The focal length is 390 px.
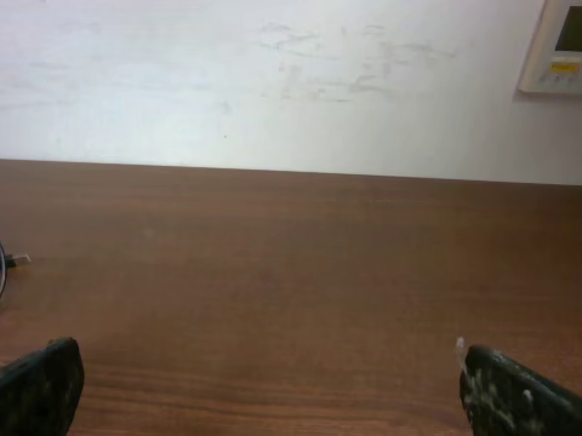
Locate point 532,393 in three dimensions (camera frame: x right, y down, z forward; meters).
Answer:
(0.043, 0.031, 0.071)

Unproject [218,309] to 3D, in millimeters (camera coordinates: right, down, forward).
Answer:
(-65, 82, 349)

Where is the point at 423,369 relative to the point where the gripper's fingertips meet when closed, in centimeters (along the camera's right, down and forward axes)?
(10.6, 8.2, 21.1)

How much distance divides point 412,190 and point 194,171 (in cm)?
33.3

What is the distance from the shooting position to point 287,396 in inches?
10.92

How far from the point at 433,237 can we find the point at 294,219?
0.170m

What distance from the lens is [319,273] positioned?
0.405 meters

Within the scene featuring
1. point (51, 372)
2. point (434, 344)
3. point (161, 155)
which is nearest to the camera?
point (51, 372)

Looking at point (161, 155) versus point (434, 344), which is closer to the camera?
point (434, 344)

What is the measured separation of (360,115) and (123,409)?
48.3 centimetres

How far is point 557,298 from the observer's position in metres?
0.392

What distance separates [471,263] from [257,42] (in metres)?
0.390

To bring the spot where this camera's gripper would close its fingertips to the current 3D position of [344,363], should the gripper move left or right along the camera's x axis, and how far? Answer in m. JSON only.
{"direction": "right", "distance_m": 0.046}

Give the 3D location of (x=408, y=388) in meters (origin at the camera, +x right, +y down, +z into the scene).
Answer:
(0.085, 0.125, 0.291)

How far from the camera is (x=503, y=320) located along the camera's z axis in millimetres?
361

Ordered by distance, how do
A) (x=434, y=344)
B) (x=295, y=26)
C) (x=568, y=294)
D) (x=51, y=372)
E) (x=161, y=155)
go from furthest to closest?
(x=161, y=155)
(x=295, y=26)
(x=568, y=294)
(x=434, y=344)
(x=51, y=372)

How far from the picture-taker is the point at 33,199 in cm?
50.2

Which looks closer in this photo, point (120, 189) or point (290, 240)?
point (290, 240)

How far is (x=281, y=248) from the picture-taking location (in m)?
0.438

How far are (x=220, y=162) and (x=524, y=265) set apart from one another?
43.6cm

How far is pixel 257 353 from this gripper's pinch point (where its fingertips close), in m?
0.228

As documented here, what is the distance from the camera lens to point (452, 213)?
21.10 inches

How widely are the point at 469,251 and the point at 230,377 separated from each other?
31.1 centimetres

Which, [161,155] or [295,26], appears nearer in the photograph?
[295,26]

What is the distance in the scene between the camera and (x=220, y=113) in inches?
23.01

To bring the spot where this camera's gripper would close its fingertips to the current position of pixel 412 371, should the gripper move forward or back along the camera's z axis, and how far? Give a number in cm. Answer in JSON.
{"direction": "forward", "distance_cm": 20.9}

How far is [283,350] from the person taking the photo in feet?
1.030
